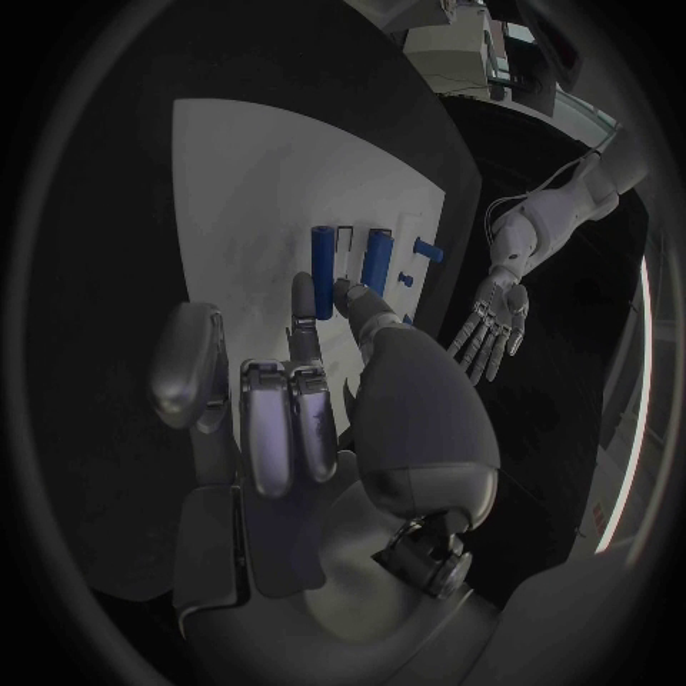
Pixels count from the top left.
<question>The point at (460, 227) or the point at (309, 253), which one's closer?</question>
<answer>the point at (309, 253)</answer>
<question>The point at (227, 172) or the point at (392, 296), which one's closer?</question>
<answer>the point at (227, 172)</answer>
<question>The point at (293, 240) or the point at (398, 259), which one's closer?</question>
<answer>the point at (293, 240)</answer>
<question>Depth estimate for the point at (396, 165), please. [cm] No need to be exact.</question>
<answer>18 cm</answer>
